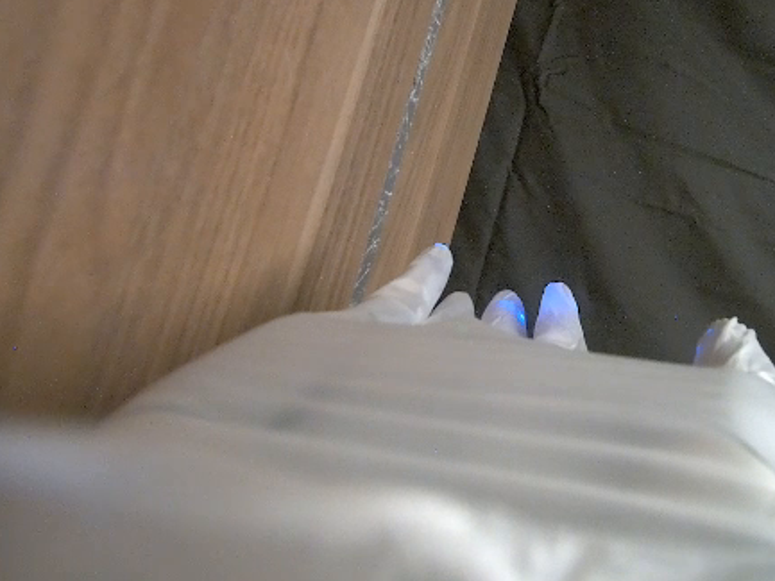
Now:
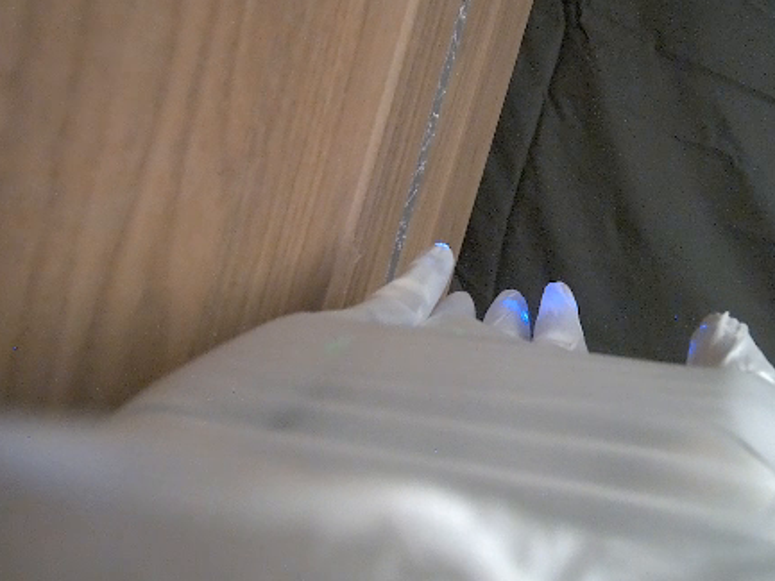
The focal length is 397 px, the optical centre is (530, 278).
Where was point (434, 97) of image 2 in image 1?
[387, 173]
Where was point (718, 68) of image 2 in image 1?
[672, 138]
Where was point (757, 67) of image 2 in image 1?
[708, 135]
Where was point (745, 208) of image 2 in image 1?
[711, 265]
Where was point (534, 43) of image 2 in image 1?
[497, 121]
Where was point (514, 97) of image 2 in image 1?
[480, 170]
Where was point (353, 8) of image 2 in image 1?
[285, 90]
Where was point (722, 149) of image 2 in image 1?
[683, 211]
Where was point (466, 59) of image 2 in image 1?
[423, 137]
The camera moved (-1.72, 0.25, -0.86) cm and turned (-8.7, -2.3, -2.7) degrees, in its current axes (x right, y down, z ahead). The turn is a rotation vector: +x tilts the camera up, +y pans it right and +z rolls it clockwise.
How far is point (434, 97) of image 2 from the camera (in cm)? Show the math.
In image 1: (387, 173)
Lens distortion: small, but non-square pixels can throw off triangulation
Estimated depth ≈ 27.3 cm
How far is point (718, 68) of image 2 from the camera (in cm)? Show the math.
In image 1: (672, 138)
Lens distortion: small, but non-square pixels can throw off triangulation
Estimated depth ≈ 55.0 cm
